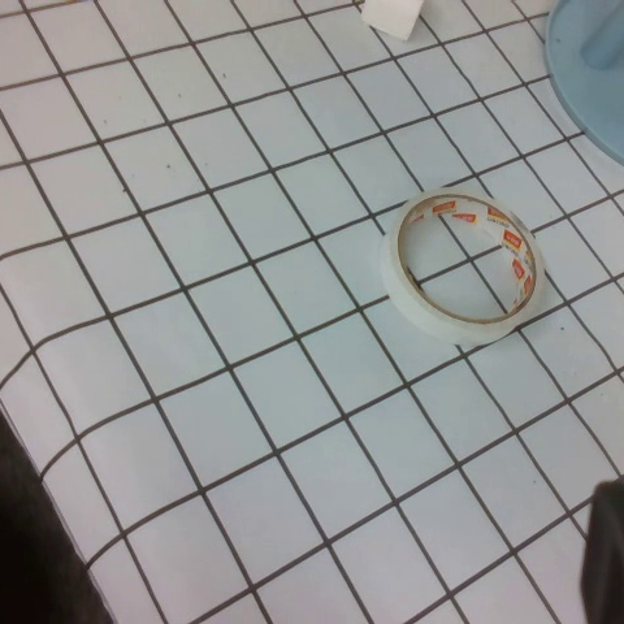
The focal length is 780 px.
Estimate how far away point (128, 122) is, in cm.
41.3
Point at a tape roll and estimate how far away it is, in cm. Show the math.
Pixel: (479, 211)
Opposite edges: (413, 198), (507, 332)
Span in the image = √((507 - 413)² + (332 - 198)²) = 164 px
Physical span ≈ 8.8 cm
Distance from the camera = focal length × physical span / span in the image = 780 × 8.8 / 164 = 41.9 cm
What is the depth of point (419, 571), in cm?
35.6
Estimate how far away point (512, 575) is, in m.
0.367
